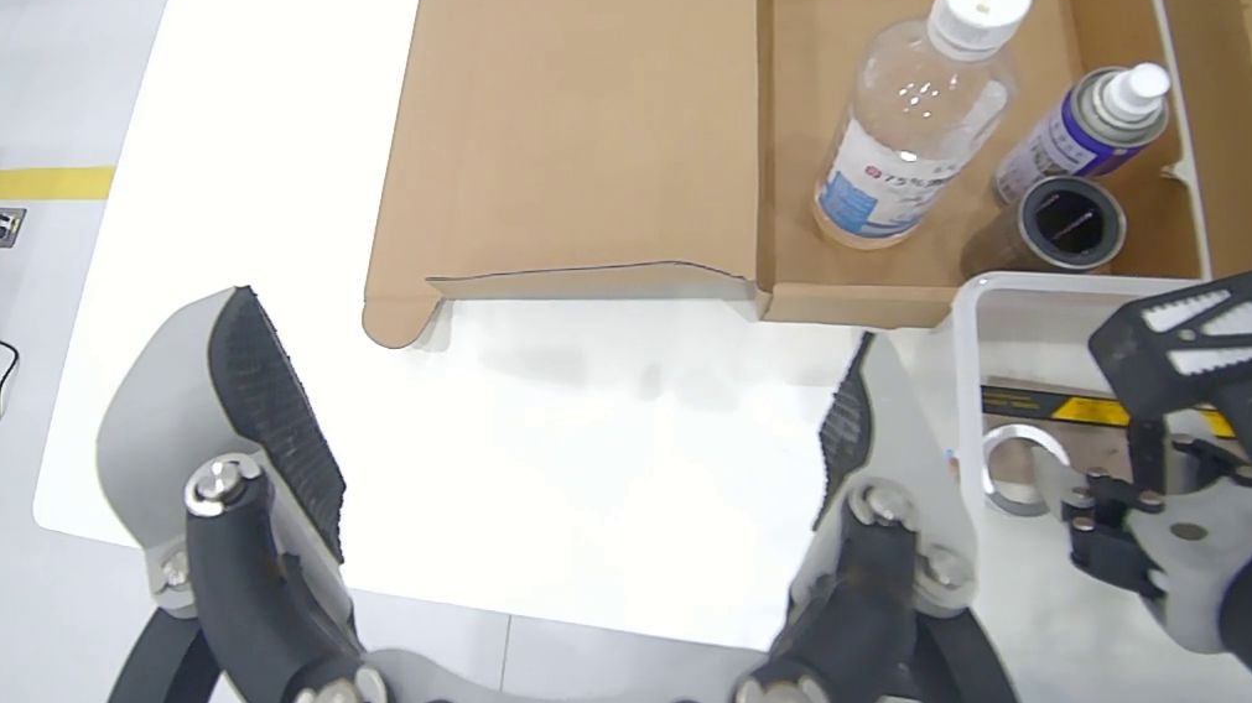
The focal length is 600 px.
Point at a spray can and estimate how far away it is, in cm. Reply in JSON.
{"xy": [1111, 115], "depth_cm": 26.5}
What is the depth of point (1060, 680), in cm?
29.9
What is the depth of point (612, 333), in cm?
39.1
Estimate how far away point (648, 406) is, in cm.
37.6
